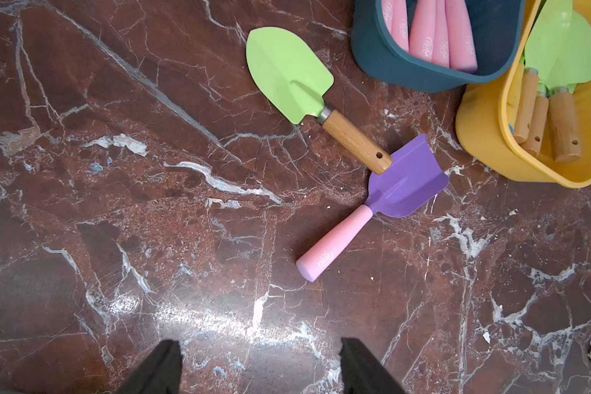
Hey, if someone wanted to slide the yellow box at [486, 142] so it lines up with the gripper, would they push it right or left in the photo?
Answer:
left
Would the fingertips overshoot the yellow box at [486, 142] if the gripper advanced 20 inches?
Answer:
yep
From the purple shovel, is the gripper toward the right or left edge of the image?
Answer:
left
